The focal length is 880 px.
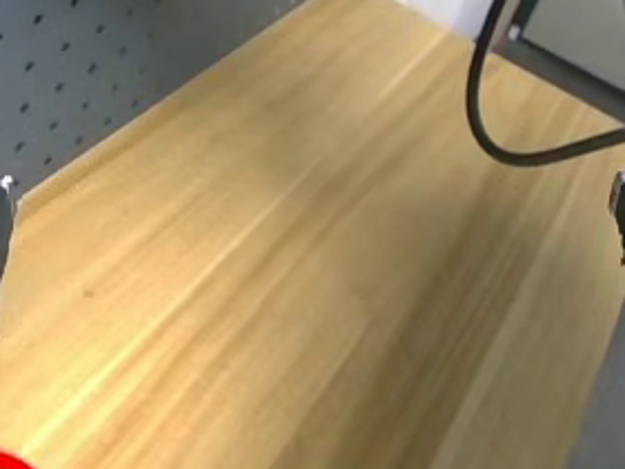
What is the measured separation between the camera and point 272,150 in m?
0.508

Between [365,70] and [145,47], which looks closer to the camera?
[145,47]

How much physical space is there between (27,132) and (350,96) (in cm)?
22.9

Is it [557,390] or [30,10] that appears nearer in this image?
[30,10]

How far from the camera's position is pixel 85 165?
17.72 inches

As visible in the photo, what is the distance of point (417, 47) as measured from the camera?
0.645 metres

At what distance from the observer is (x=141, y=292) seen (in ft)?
1.335

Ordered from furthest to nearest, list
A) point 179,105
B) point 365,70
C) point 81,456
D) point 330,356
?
1. point 365,70
2. point 179,105
3. point 330,356
4. point 81,456

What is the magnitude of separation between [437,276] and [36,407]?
0.220m

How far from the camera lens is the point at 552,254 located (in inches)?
20.36

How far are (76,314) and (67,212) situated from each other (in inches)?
2.38

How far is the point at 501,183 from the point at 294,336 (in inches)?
7.84

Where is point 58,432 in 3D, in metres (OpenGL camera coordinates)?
(-0.101, -0.078, -0.350)

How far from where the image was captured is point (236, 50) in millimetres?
569

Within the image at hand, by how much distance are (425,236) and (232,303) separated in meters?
0.130

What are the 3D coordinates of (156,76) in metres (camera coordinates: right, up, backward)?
(-0.091, 0.092, -0.497)

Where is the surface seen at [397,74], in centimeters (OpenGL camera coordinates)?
(5.8, 11.3, -60.9)

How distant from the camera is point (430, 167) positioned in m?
0.543

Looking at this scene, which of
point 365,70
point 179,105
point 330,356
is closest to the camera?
point 330,356

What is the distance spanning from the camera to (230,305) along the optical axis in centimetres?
41.9

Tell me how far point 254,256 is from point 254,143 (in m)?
0.088

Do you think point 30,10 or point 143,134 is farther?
point 143,134

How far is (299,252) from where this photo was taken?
1.501 feet
